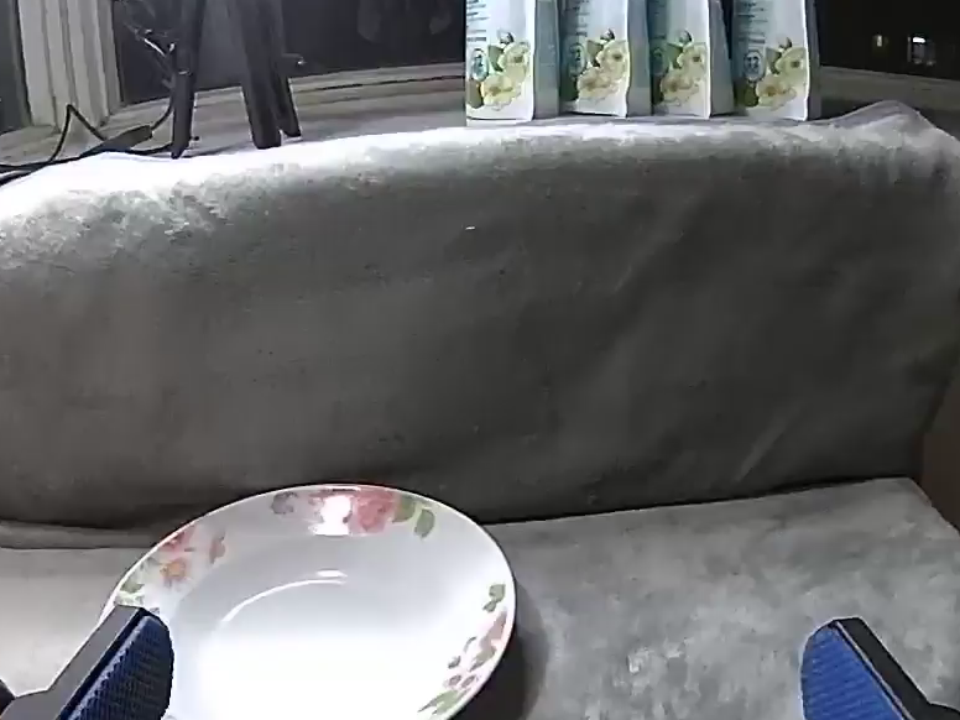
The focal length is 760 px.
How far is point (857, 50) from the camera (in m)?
1.013
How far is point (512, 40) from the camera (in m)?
0.462
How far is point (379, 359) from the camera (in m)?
0.356
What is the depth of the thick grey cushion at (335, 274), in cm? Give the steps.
Real span ~ 16.7 cm
Edges: (328, 141), (348, 479)
Span in the image = sqrt((348 - 328)**2 + (479 - 141)**2) = 339 px
Depth = focal length * real span / span in the image = 760 * 16.7 / 339 = 37.4 cm
